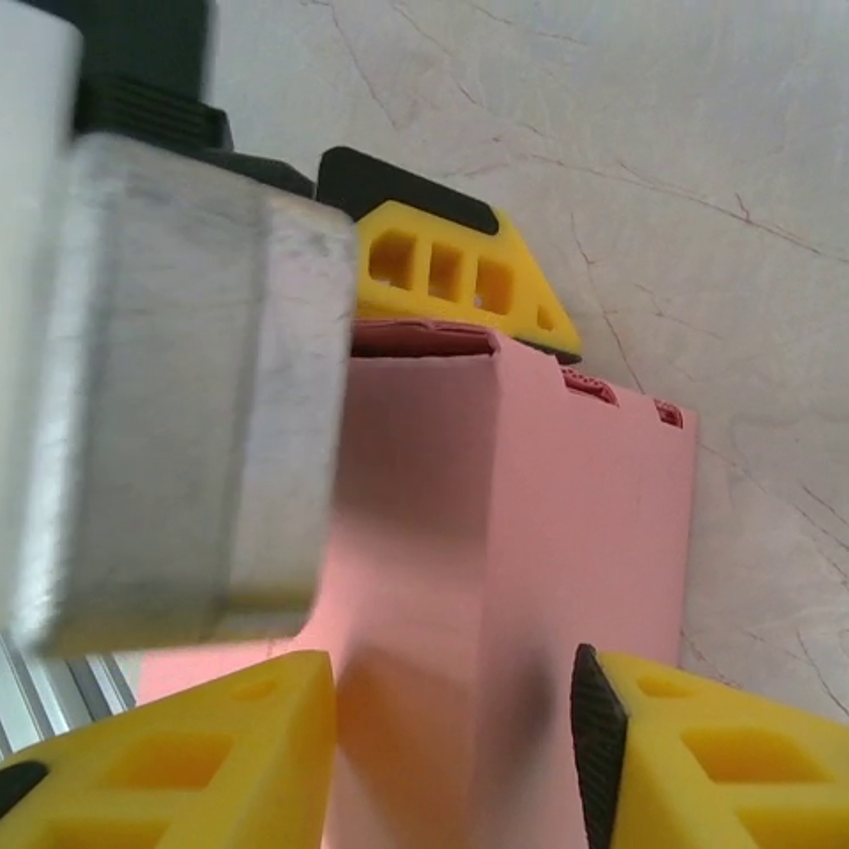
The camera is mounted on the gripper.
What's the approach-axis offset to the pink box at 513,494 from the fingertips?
0.8 cm.
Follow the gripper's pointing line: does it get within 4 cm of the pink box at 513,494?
Yes.
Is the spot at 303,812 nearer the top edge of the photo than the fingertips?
No.
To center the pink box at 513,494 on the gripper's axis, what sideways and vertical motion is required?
Right by 0.7 cm; up by 2.5 cm.
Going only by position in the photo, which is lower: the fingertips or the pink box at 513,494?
The fingertips.
